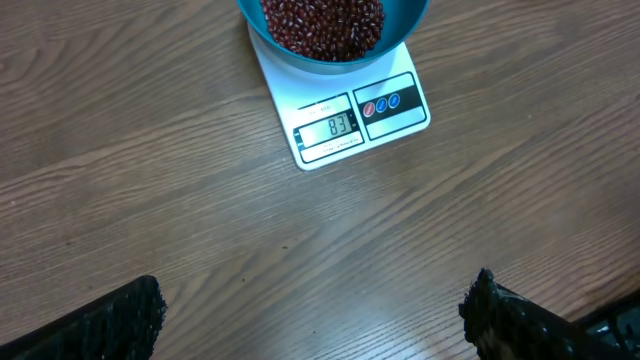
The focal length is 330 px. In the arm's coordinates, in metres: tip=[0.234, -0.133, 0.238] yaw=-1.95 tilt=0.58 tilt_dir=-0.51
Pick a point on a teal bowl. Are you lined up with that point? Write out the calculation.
Teal bowl: pixel (410, 18)
Spot straight below the gripper: (299, 240)
Gap right in the image ≈ 0.090 m
Gap up in the image ≈ 0.195 m
Image right, in the arm's axes = (cos(yaw), sin(yaw)) = (cos(-1.95), sin(-1.95)) = (-0.370, -0.929)
Image up, in the arm's axes = (-sin(yaw), cos(yaw)) = (0.929, -0.370)
Move = gap right · image right + gap up · image up = 0.090 · (-0.370, -0.929) + 0.195 · (0.929, -0.370) = (0.148, -0.156) m
Goal = tip + move = (0.234, -0.133) + (0.148, -0.156) = (0.382, -0.289) m
Distance to move = √(0.148² + (-0.156)²) = 0.215 m
Lined up (within 0.02 m)? 0.215 ≥ 0.02, so no
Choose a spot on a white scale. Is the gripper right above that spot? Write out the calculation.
White scale: pixel (350, 111)
Spot straight below the gripper: (299, 240)
Gap right in the image ≈ 0.049 m
Gap up in the image ≈ 0.133 m
Image right, in the arm's axes = (cos(yaw), sin(yaw)) = (cos(-1.95), sin(-1.95)) = (-0.370, -0.929)
Image up, in the arm's axes = (-sin(yaw), cos(yaw)) = (0.929, -0.370)
Move = gap right · image right + gap up · image up = 0.049 · (-0.370, -0.929) + 0.133 · (0.929, -0.370) = (0.105, -0.095) m
Goal = tip + move = (0.234, -0.133) + (0.105, -0.095) = (0.339, -0.228) m
Distance to move = √(0.105² + (-0.095)²) = 0.142 m
Lined up (within 0.02 m)? 0.142 ≥ 0.02, so no
